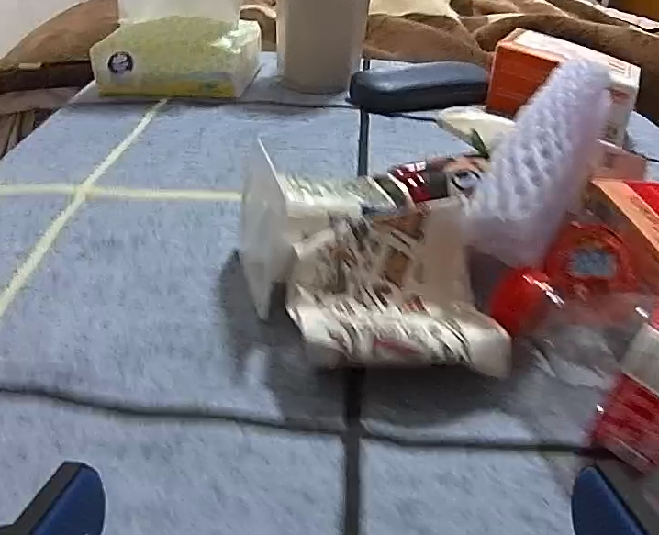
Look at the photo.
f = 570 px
**Question:** How far is the white foam sleeve at pixel column 544, row 160 from where the picture was taken? No need to be exact.
**Answer:** 22 centimeters.

**Question:** Checking: how far is the tissue box at pixel column 177, row 59 from my camera right now? No need to be exact.
**Answer:** Close to 43 centimeters.

**Question:** In three-dimensional space, how far apart are the tissue box at pixel column 177, row 59 and the point at pixel column 388, row 287? No need to be exact.
**Answer:** Approximately 31 centimeters.

**Question:** What distance is the point at pixel column 388, row 287 from the camera at? No need to be exact.
**Answer:** Depth: 23 centimeters.

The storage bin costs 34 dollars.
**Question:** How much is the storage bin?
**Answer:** 34 dollars

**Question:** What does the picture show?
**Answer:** A blue-grey surface marked with dark and pale yellow lines holds a pile of packaging, boxes and a white netted sleeve, with two blue gripper tips at the bottom edges.

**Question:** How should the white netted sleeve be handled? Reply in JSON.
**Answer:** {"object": "white netted sleeve", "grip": "gentle", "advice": "Close softly around it and lift slowly, as it looks soft and leans on other items."}

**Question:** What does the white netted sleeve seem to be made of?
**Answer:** It seems to be made of soft plastic foam.

